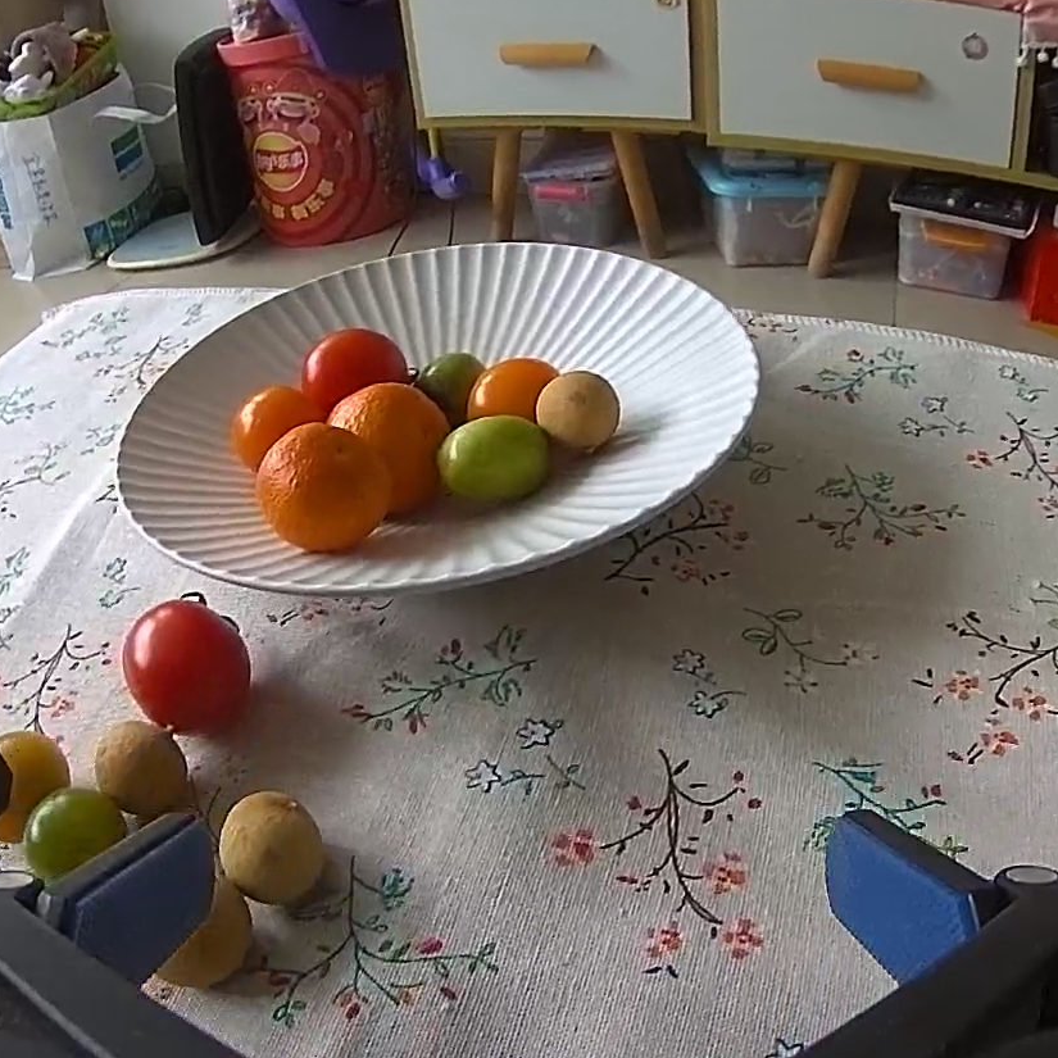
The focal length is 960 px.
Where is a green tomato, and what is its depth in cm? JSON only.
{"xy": [495, 459], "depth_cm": 27.6}
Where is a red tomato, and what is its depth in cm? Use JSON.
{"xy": [181, 655], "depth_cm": 23.4}
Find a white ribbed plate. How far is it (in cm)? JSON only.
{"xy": [652, 331], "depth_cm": 32.1}
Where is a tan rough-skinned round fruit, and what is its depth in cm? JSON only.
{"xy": [273, 858], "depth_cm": 19.7}
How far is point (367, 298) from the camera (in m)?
0.36
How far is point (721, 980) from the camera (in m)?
0.18
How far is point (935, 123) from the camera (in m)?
0.92
